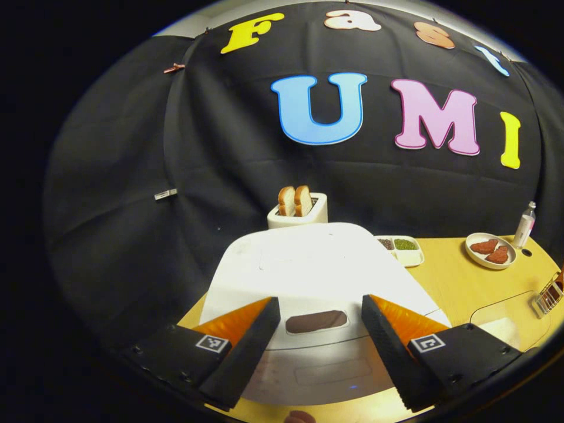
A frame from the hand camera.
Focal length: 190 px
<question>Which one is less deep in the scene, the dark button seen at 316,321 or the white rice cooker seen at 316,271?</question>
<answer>the dark button</answer>
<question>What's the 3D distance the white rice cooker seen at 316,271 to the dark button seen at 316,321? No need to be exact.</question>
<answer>8 cm</answer>
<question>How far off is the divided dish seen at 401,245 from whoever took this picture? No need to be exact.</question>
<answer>48 cm</answer>
